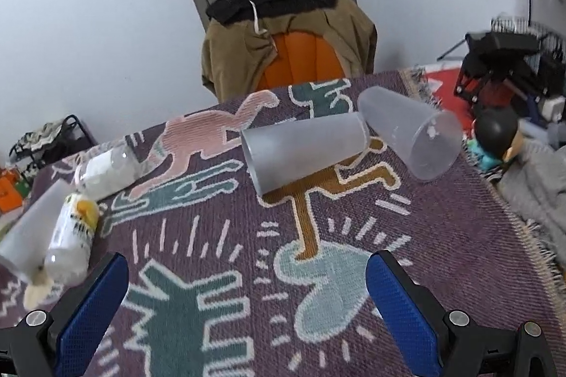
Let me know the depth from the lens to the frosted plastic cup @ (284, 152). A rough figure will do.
It's 34 cm away.
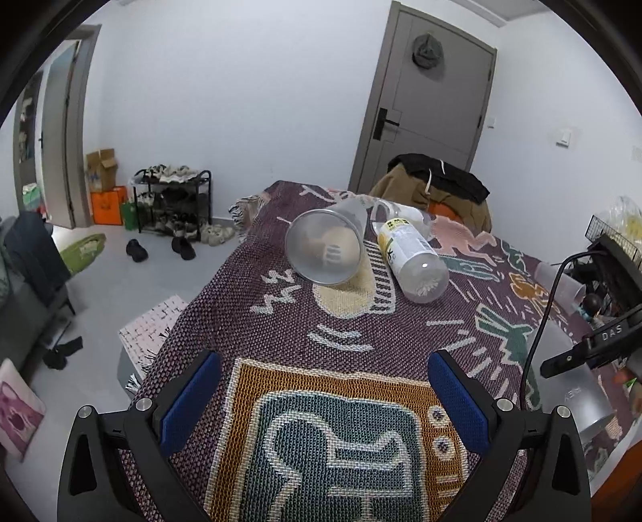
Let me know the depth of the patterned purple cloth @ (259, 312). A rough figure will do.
It's 22 cm away.
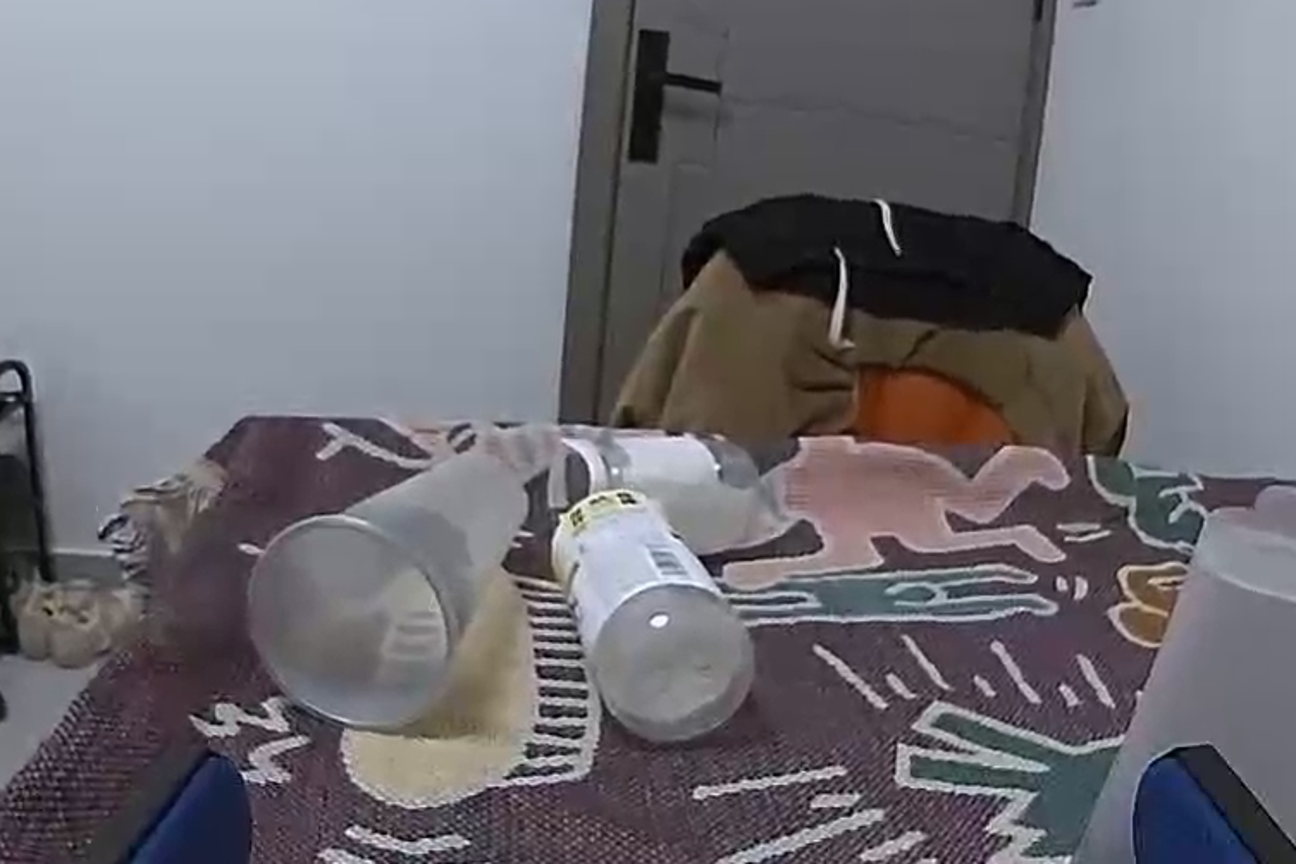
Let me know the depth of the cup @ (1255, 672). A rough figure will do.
It's 24 cm away.
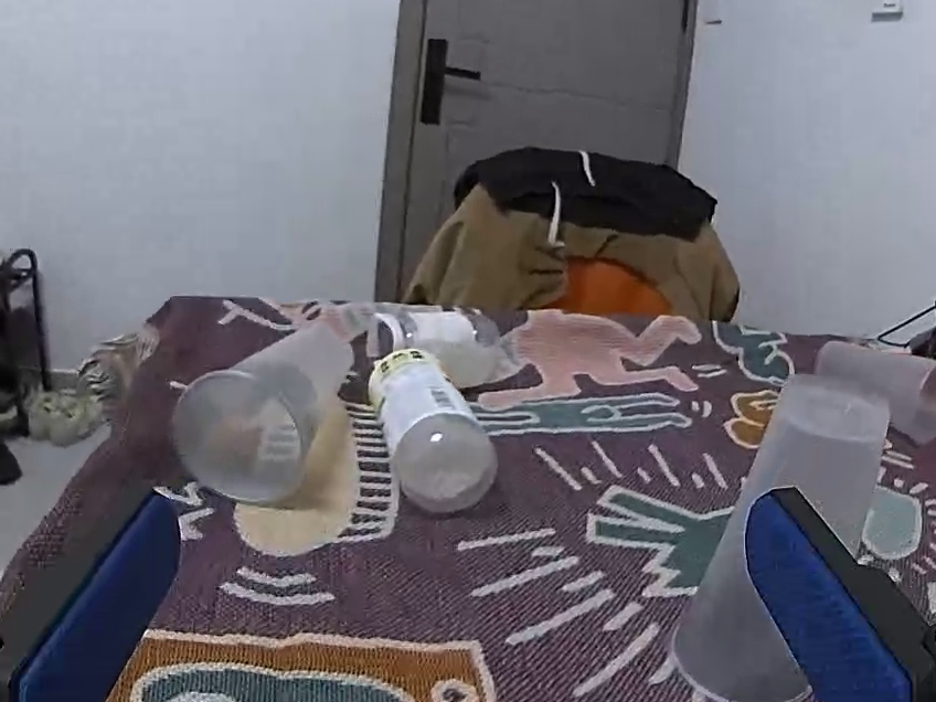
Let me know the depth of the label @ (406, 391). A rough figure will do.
It's 45 cm away.
